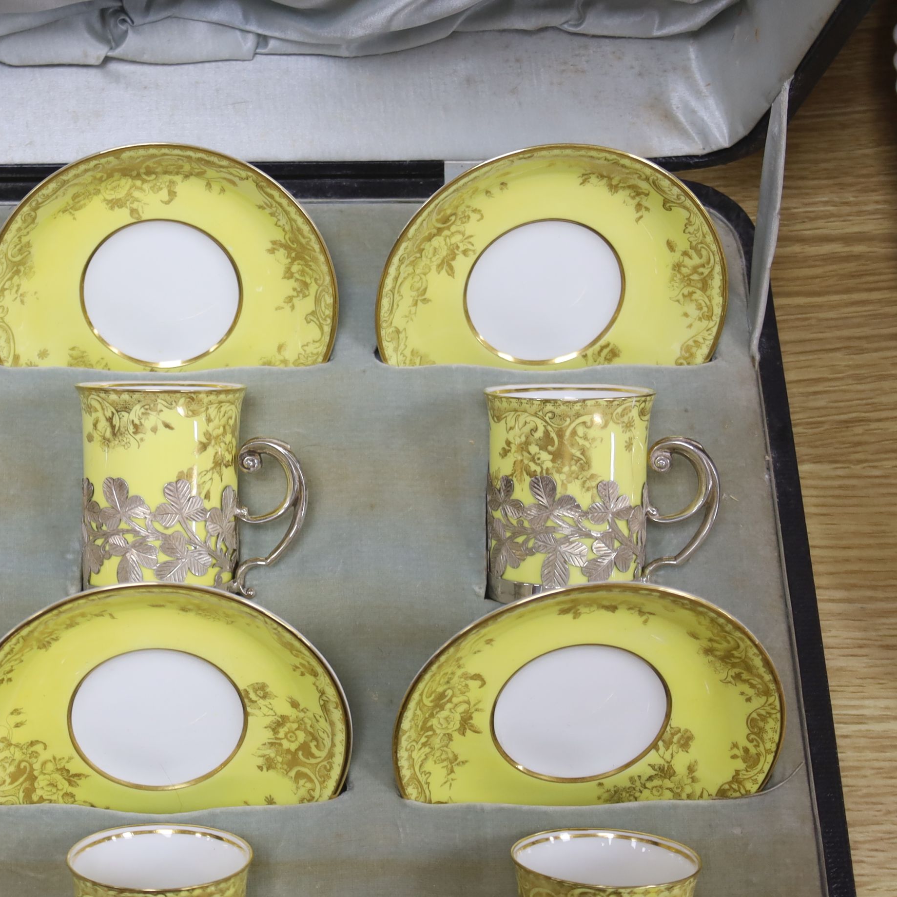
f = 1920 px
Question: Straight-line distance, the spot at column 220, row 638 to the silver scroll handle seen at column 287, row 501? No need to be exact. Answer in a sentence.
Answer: The Euclidean distance from the spot at column 220, row 638 to the silver scroll handle seen at column 287, row 501 measures 4 cm.

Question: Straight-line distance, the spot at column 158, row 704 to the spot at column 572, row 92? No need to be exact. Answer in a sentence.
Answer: The Euclidean distance from the spot at column 158, row 704 to the spot at column 572, row 92 measures 24 cm.

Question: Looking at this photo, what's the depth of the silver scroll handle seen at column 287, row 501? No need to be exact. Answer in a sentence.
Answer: The silver scroll handle seen at column 287, row 501 has a depth from the camera of 54 cm.

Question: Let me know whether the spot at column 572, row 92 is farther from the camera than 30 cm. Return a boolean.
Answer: True

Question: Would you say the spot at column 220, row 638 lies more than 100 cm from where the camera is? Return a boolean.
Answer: False

